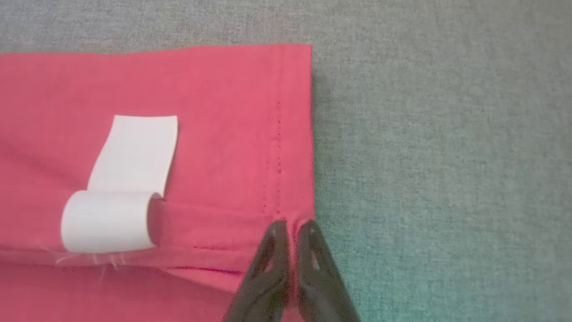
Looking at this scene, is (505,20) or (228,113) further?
(505,20)

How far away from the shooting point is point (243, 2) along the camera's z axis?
0.174 metres

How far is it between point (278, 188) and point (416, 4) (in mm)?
126

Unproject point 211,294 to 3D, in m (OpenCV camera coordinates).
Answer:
(-0.026, 0.046, 0.107)

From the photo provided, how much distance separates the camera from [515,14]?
171 mm

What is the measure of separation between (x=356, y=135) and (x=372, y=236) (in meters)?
0.045

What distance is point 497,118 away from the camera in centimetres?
14.7

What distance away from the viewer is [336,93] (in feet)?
0.500

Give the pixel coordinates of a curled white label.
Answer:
(120, 190)

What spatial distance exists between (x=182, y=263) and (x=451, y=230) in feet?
0.342

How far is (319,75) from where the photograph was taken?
15.6 cm

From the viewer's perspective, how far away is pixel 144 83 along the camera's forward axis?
0.143m

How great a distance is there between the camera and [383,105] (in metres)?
0.150

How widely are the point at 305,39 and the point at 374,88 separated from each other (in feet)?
0.137

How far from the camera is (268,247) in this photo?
84 millimetres

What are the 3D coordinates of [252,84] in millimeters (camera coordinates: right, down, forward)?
(-14, -31, 139)

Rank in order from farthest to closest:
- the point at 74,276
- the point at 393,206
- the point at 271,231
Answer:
the point at 393,206 > the point at 74,276 > the point at 271,231

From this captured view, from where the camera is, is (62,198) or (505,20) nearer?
(62,198)
